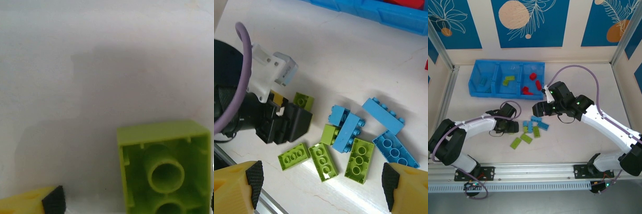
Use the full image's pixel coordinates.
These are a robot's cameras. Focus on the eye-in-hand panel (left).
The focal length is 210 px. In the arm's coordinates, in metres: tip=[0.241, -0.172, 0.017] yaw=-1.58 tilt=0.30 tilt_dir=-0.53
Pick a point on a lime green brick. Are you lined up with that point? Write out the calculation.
Lime green brick: at (165, 180)
Spot straight below the gripper: (137, 193)
Offset right in the picture ≈ 0.008 m
Offset up in the picture ≈ 0.013 m
Picture right, in the arm's axes = (cos(yaw), sin(yaw)) = (cos(-1.58), sin(-1.58)) = (-0.009, -1.000)
Picture up, in the arm's axes = (-sin(yaw), cos(yaw)) = (1.000, -0.009)
Move = offset right · picture right + offset up · picture up = 0.008 · (-0.009, -1.000) + 0.013 · (1.000, -0.009) = (0.013, -0.008) m
Target = tip + move = (0.241, -0.172) + (0.013, -0.008) = (0.254, -0.180) m
Length of the move = √(0.013² + (-0.008)²) = 0.015 m
Lined up (within 0.02 m)? 0.015 < 0.02, so yes
